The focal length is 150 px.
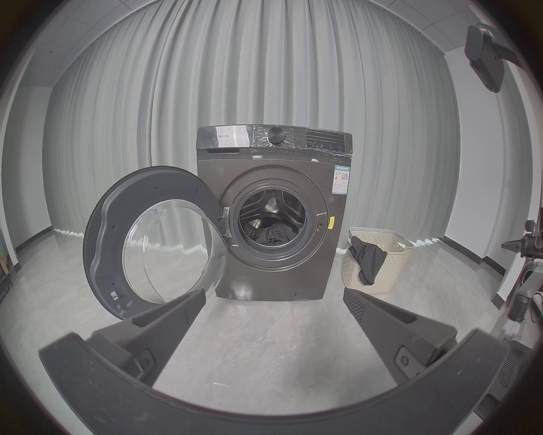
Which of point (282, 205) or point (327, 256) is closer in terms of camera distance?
point (327, 256)

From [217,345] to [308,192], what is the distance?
2.492 feet

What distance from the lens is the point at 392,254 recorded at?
66.5cm

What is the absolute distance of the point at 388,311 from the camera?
0.057 meters

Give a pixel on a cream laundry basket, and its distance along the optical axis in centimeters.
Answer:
(390,255), 66.8 centimeters

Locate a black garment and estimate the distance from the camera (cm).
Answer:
(368,261), 64.2 cm

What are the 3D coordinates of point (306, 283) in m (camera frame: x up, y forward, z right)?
(-0.339, 0.695, 0.178)

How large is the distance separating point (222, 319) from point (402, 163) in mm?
1814

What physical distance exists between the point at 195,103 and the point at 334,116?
3.293 feet

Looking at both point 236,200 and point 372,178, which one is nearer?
point 236,200

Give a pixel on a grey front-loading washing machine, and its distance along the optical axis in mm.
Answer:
(271, 215), 894 mm

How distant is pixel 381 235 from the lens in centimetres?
87.5

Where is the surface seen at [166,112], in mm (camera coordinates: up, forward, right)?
(784, 815, -788)

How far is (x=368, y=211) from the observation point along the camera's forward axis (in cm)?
115.0

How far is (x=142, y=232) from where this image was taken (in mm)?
264

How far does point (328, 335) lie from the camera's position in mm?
547

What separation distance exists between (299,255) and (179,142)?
1.141 metres

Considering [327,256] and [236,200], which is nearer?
[236,200]

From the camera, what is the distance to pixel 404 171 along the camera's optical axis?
3.432ft

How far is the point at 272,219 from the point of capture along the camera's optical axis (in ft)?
2.957
